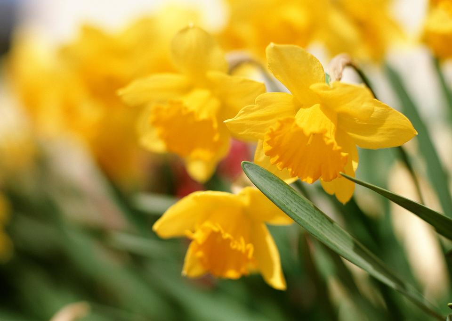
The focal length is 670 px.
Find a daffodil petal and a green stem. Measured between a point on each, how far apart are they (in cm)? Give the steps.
Daffodil petal: at (193, 212), depth ≈ 32.0 cm
Green stem: at (411, 171), depth ≈ 33.2 cm
Difference across the image ≈ 10.9 cm
Depth difference = 33.2 - 32.0 = 1.2 cm
Distance = sqrt(difference across the image^2 + depth difference^2) = sqrt(10.9^2 + 1.2^2) = 11.0 cm
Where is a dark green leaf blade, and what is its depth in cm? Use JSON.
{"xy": [329, 232], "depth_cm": 27.0}
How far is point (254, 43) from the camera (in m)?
0.42
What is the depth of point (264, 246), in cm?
32.4
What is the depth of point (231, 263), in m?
0.32
